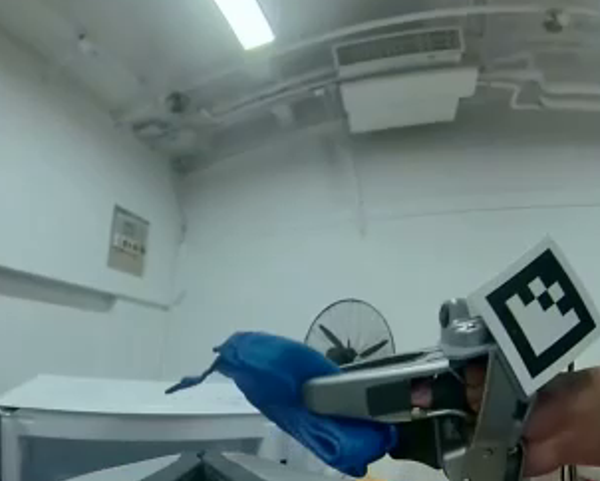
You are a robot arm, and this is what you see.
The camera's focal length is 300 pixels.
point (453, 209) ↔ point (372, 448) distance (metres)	2.5
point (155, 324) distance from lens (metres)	2.5
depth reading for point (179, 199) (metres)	3.1
